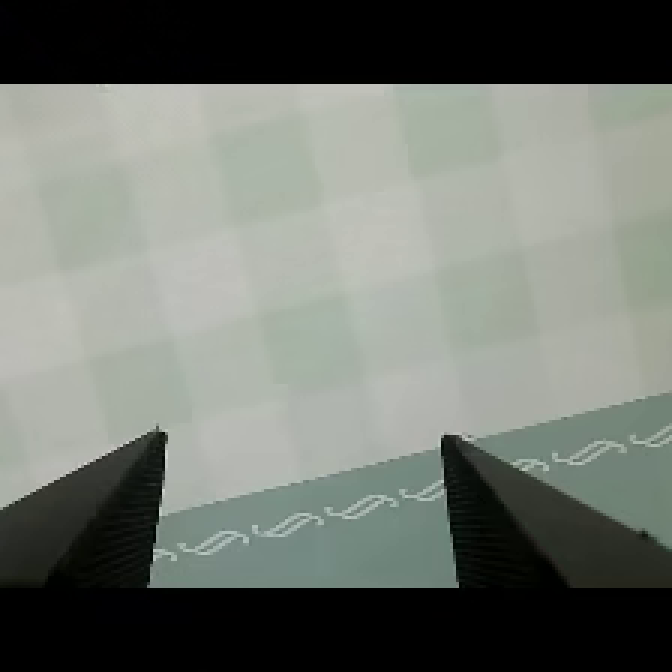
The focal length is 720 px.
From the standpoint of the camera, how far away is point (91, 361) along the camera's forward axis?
0.31 metres

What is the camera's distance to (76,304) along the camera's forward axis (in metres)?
0.31

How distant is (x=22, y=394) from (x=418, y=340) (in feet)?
0.57

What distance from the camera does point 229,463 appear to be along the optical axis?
316mm

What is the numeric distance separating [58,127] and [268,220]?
0.09 m

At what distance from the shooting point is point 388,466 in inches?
12.40

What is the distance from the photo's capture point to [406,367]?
12.15 inches

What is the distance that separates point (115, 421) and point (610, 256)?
0.22m

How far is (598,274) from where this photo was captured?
0.990ft

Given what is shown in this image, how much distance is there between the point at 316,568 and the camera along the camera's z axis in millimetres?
322

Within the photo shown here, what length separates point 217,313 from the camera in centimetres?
30.6

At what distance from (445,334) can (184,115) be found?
142 mm

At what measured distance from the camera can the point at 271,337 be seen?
307 millimetres

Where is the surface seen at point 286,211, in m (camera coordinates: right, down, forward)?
(-0.011, -0.057, 0.300)

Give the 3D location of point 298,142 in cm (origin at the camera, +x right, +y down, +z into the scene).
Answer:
(-0.6, -8.4, 29.6)

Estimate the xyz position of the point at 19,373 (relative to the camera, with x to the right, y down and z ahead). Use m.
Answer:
(-0.127, 0.011, 0.311)

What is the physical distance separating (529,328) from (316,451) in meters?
0.10
